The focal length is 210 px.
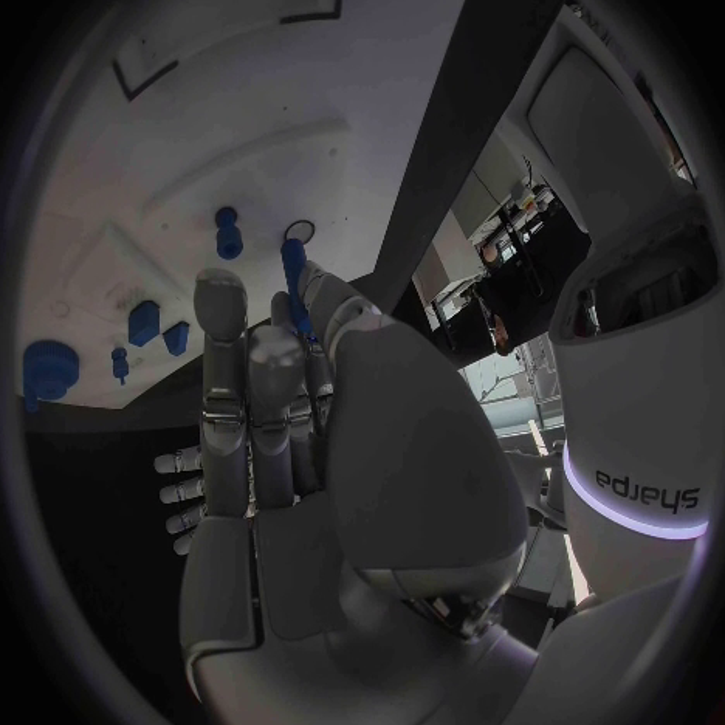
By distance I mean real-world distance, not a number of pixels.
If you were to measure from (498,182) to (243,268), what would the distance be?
1020 millimetres

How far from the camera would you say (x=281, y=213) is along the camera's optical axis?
107 millimetres

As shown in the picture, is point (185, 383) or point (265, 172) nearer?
point (265, 172)

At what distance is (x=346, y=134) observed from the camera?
0.278 feet

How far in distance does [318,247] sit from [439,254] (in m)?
1.316

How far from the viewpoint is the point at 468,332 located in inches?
56.47

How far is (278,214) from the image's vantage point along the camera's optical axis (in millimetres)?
107

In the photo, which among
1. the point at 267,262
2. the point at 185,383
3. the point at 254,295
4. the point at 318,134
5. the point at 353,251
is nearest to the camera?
the point at 318,134

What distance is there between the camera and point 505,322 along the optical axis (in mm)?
1005

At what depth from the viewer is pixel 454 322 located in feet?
4.967

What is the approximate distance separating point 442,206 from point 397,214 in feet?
0.199

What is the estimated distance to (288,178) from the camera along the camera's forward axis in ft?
0.299

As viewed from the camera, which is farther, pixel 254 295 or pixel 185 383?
pixel 185 383

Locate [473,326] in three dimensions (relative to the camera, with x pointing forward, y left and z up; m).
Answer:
(1.414, -0.821, 0.217)

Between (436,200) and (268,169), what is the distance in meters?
0.161

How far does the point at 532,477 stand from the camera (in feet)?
1.023

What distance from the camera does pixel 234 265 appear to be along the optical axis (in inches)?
4.79

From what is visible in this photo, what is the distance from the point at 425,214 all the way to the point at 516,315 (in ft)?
3.492

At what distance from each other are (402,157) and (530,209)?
905 mm

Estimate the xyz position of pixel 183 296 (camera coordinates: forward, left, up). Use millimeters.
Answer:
(114, 128, 38)

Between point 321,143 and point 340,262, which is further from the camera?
point 340,262

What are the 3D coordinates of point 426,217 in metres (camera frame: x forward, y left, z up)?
(0.198, -0.069, 0.125)

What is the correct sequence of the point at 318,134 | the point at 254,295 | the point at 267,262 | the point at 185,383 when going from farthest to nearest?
1. the point at 185,383
2. the point at 254,295
3. the point at 267,262
4. the point at 318,134
